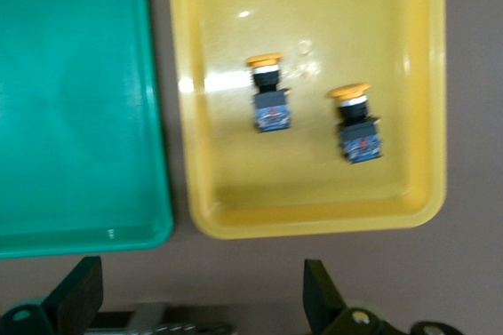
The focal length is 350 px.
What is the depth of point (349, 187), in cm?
38.5
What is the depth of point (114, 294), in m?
0.410
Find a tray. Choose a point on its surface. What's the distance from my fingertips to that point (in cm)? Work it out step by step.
Where the fingertips would meet: pixel (206, 268), depth: about 16.4 cm
Tray: pixel (346, 1), depth: about 36.0 cm
Ahead = object depth - fingertip depth = 36.0 - 16.4 = 19.6 cm
Right of the fingertips: about 13.4 cm
Down from the fingertips: about -20.9 cm
Straight-line distance = sqrt(ahead^2 + right^2 + down^2) = sqrt(19.6^2 + 13.4^2 + (-20.9)^2) = 31.6 cm
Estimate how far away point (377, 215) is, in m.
0.367
